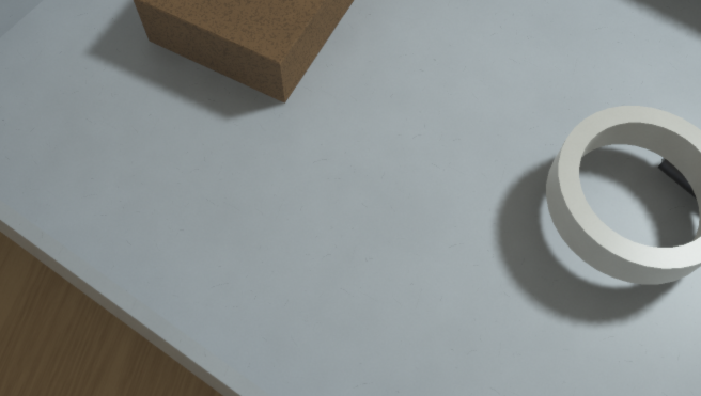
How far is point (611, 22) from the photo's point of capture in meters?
0.48

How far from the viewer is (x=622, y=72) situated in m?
0.46

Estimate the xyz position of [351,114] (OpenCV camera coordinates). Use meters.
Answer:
(0.000, -0.051, 0.443)

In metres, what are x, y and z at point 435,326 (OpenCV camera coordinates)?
(0.046, 0.069, 0.387)

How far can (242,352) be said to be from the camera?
1.245 ft

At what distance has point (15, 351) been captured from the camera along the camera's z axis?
1.253 feet

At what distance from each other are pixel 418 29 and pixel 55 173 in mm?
242

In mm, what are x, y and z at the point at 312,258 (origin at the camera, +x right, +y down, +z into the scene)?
(-21, 34, 402)

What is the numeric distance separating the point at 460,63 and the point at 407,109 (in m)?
0.05

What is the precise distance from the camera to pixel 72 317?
390mm

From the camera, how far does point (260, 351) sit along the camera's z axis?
380 mm

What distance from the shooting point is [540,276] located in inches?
15.71

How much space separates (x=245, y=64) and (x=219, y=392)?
0.19 m

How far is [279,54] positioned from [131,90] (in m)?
0.10

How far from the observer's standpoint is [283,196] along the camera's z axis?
419 millimetres

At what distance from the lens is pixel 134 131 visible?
17.17 inches
